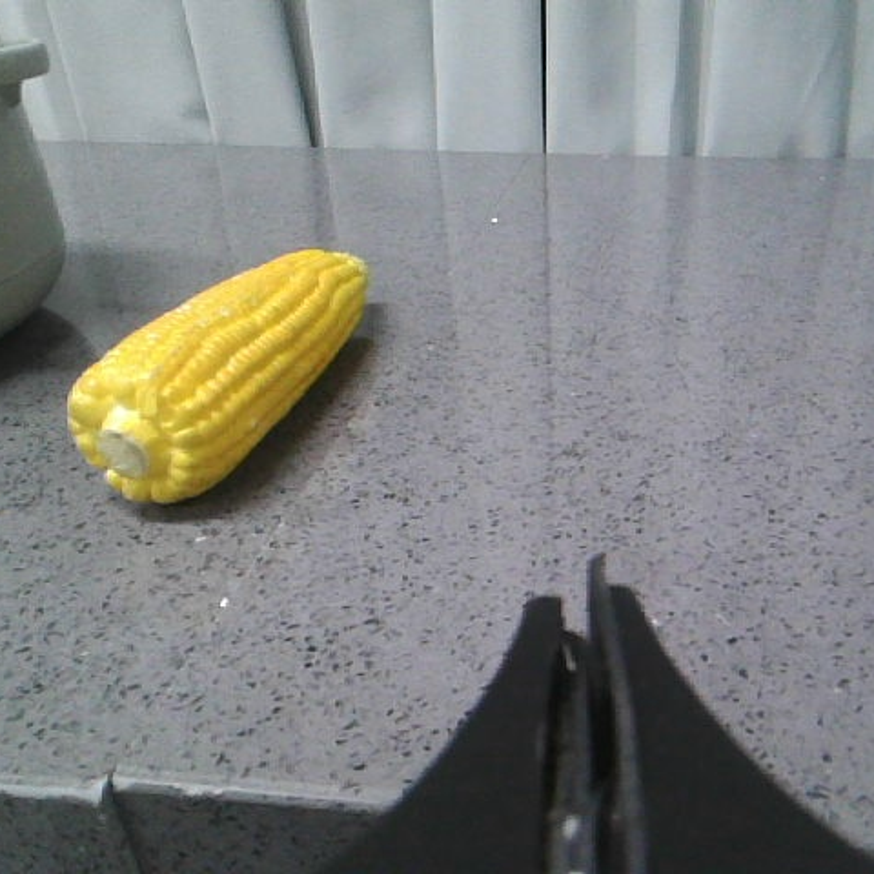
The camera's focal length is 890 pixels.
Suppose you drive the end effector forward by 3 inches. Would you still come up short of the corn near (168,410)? Yes
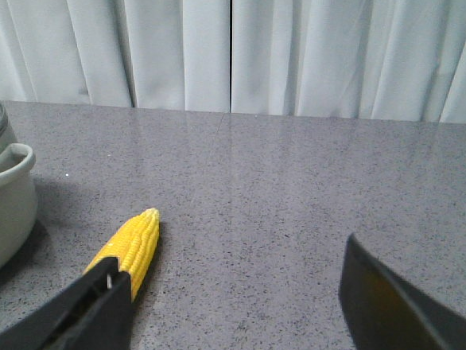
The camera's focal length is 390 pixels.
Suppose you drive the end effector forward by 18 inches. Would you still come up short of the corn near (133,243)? No
